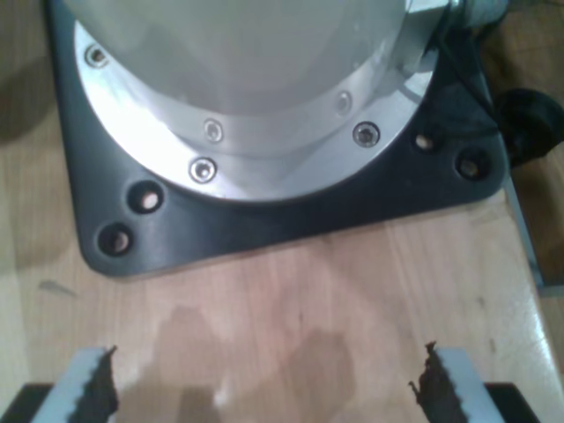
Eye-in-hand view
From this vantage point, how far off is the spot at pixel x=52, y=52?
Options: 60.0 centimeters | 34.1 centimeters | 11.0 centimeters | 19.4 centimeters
19.4 centimeters
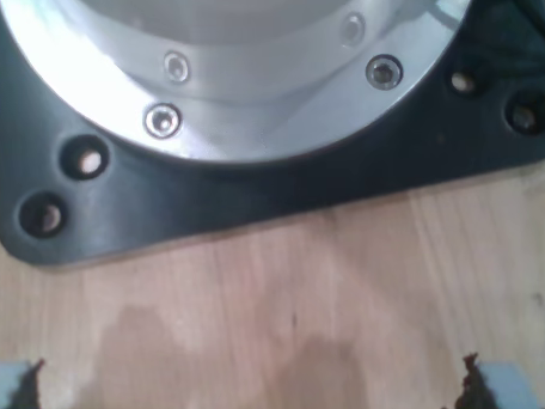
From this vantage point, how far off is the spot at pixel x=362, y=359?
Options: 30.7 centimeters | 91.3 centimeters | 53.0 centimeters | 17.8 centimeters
17.8 centimeters
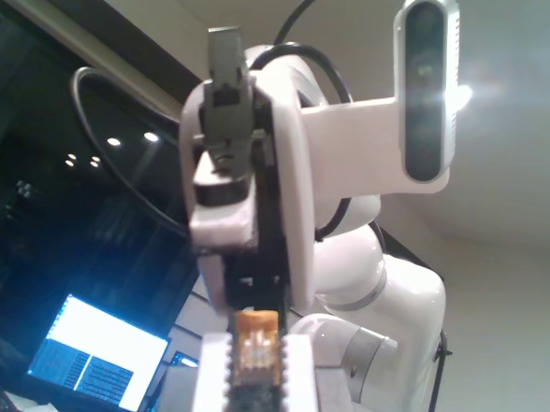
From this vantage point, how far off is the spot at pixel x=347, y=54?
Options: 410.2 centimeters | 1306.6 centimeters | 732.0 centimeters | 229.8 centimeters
229.8 centimeters
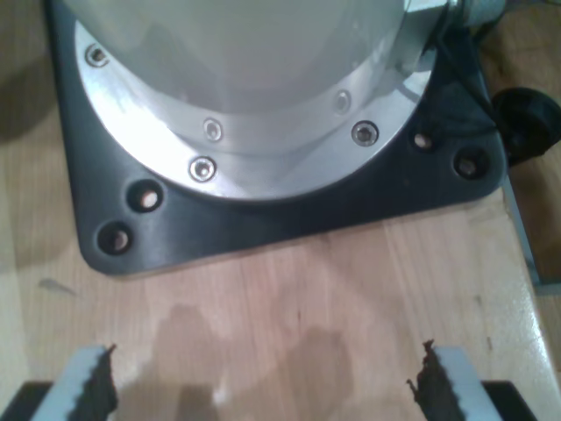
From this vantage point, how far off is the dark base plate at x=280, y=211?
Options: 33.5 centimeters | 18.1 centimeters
18.1 centimeters
